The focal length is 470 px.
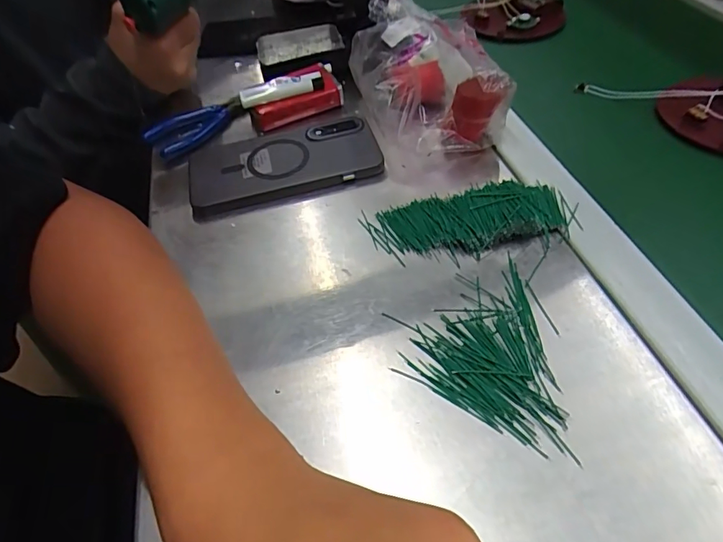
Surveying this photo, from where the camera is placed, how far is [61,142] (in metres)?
0.499

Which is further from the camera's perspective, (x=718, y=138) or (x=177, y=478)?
(x=718, y=138)

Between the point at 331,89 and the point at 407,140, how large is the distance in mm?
111

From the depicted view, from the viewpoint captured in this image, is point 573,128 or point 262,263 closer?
point 262,263

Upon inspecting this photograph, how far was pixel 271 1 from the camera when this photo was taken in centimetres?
64.2

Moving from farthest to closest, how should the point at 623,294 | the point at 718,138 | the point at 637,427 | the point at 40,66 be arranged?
the point at 40,66 > the point at 718,138 > the point at 623,294 > the point at 637,427

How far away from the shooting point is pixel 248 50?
0.568m

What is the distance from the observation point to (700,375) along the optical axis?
26.0 cm

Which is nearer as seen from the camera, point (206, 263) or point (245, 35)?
point (206, 263)

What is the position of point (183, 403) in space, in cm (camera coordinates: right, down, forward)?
(-7.5, 5.6, 19.9)

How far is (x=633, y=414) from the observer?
0.829 ft

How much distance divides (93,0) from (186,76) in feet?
0.836

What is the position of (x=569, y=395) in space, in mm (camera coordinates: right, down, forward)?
(116, 69, 263)

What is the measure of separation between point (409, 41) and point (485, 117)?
9.0 centimetres

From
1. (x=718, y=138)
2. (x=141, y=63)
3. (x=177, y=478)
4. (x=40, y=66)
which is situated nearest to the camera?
(x=177, y=478)

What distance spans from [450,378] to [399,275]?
8.6cm

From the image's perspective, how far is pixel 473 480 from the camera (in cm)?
23.9

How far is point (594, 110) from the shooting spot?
46.6 cm

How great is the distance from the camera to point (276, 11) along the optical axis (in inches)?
25.15

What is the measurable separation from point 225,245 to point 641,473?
0.300 meters

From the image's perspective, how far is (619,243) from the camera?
0.325 metres

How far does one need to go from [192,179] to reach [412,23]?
231 mm

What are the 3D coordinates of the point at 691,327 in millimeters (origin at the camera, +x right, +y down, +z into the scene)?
(193, 33, 276)
